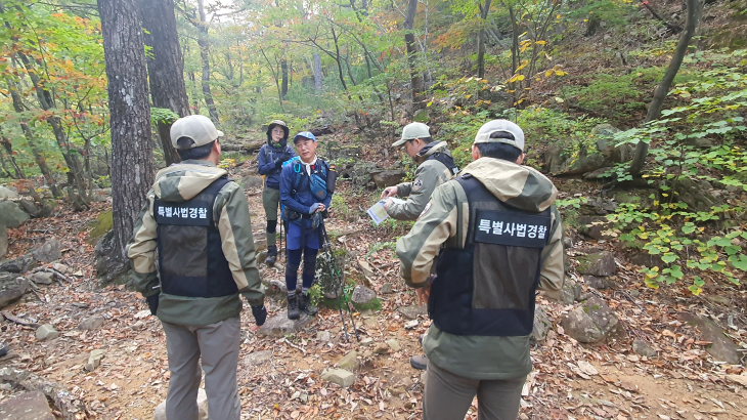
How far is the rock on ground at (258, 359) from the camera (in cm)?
371.9
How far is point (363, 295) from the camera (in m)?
4.756
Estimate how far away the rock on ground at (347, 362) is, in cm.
355.7
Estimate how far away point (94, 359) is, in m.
3.762
